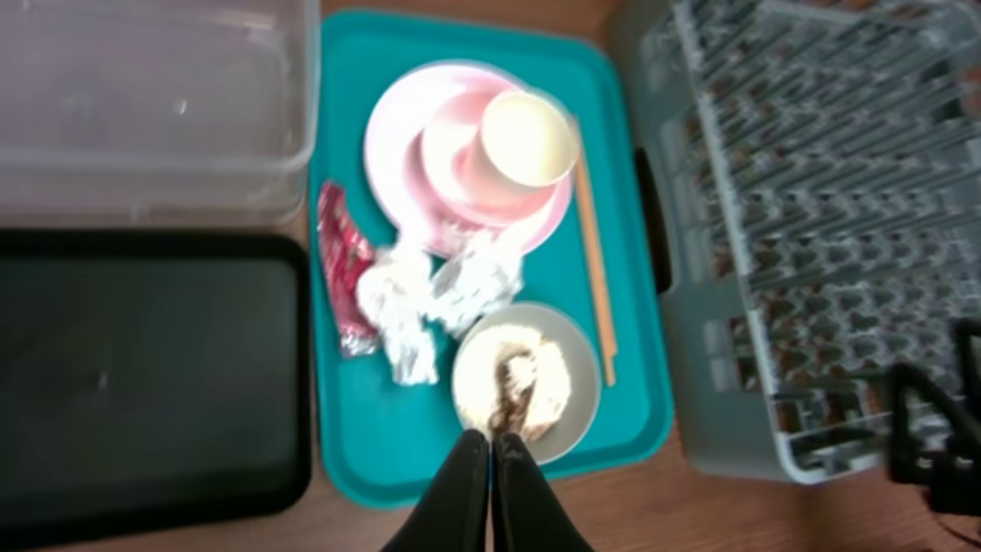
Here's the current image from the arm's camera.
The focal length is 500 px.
To line up the gripper with the red wrapper at (345, 247), which way, left or right, should the gripper be moved in the camera's view?
Options: right | left
=> left
From the camera's view, can you rule out the white cup at (523, 154) being to the left of the red wrapper at (345, 247)?
Options: no | yes
=> yes
